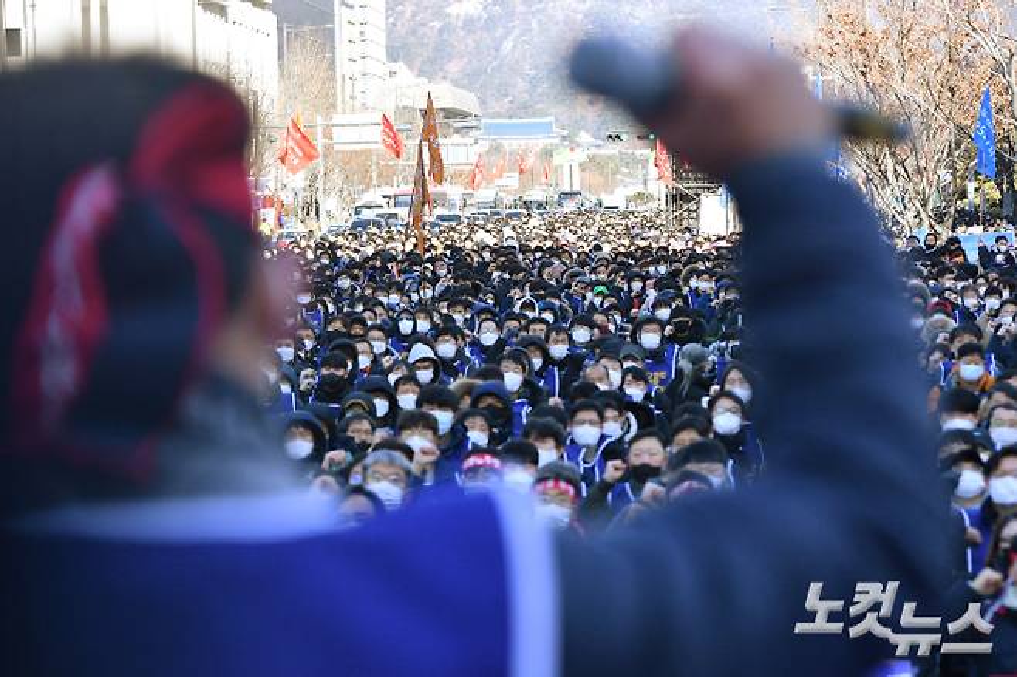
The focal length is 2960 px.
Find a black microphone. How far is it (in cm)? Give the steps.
Pixel: (665, 85)
Endpoints: (572, 61), (909, 132)
Span in the image = √((909 - 572)² + (132 - 61)²) = 344 px
Physical span ≈ 25.0 cm
Depth = focal length · physical span / span in the image = 2960 · 25.0 / 344 = 215.1 cm
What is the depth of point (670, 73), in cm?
214.9
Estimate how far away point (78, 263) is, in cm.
210.4
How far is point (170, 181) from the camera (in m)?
2.112
